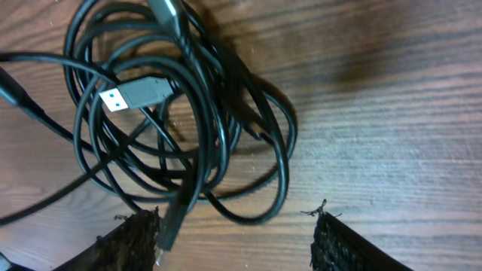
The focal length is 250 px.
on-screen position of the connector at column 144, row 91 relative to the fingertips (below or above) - Above.
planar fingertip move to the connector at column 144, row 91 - Left: 4.9 centimetres, up: 3.9 centimetres.
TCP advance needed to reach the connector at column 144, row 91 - 5.4 centimetres.
